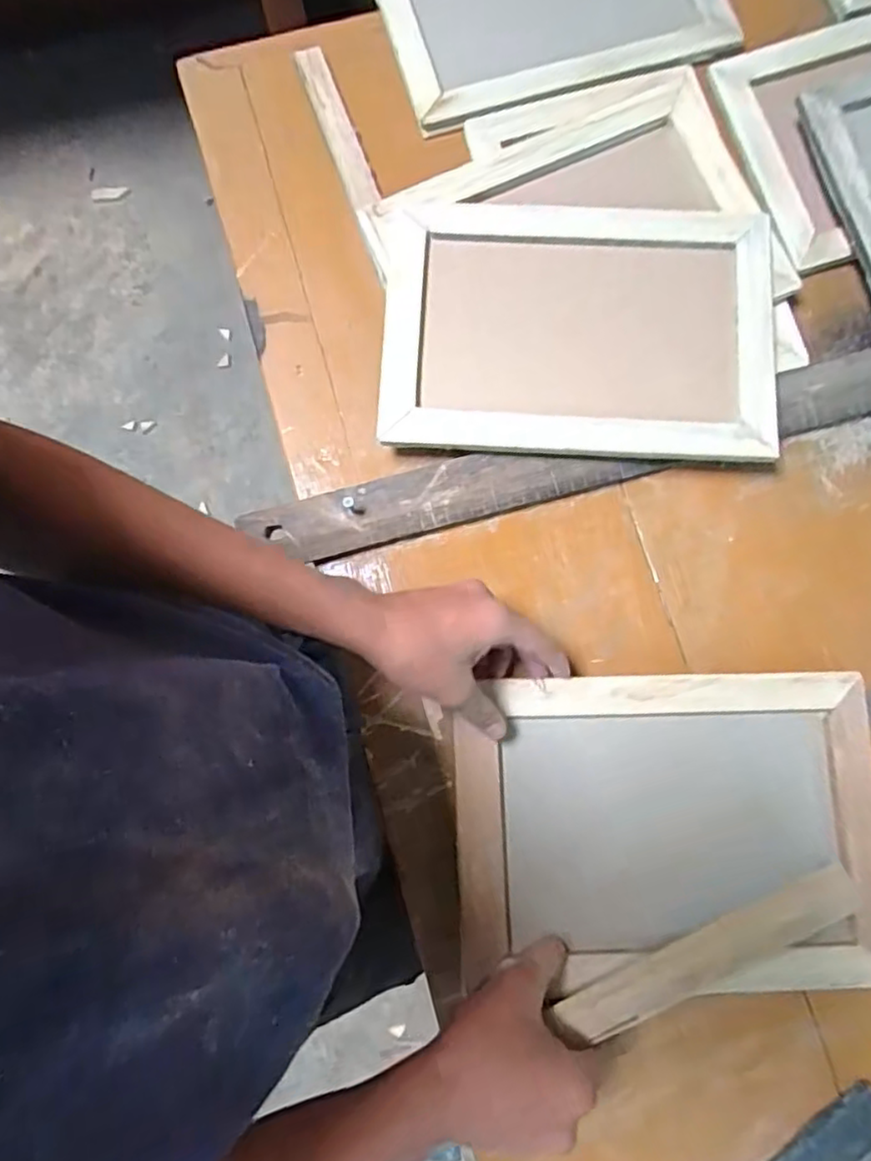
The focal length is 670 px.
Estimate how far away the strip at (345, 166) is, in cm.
56.8
